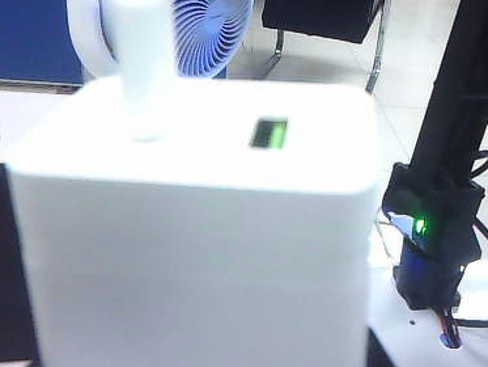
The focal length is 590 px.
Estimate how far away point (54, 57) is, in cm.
261.6
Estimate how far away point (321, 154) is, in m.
0.070
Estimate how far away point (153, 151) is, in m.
0.072
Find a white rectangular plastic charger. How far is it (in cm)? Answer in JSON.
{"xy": [195, 258], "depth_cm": 7.0}
